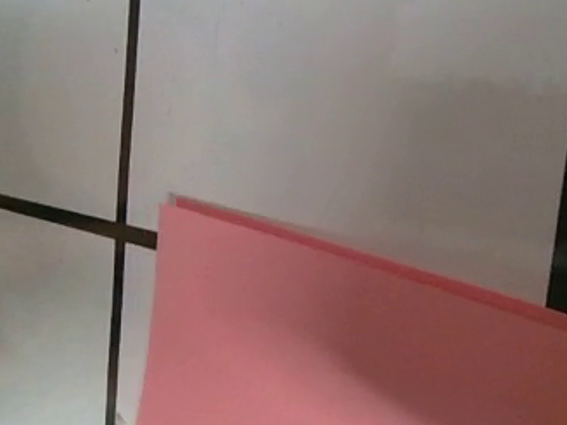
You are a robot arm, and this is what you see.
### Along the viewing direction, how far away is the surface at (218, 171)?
Roughly 13.3 centimetres.

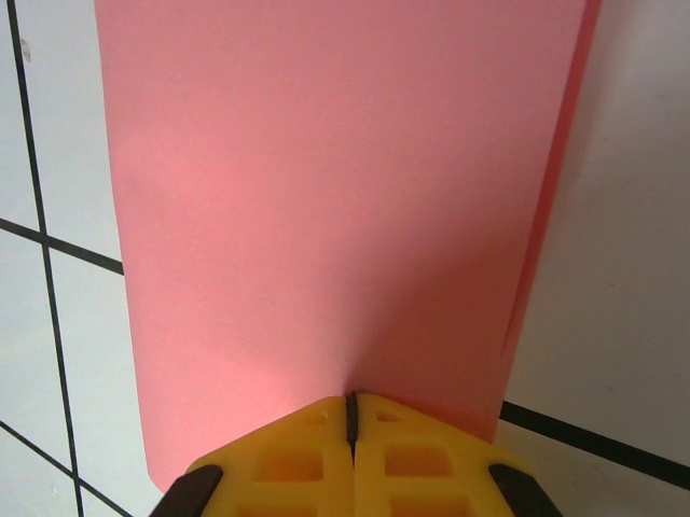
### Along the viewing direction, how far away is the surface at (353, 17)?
Roughly 7.1 centimetres.

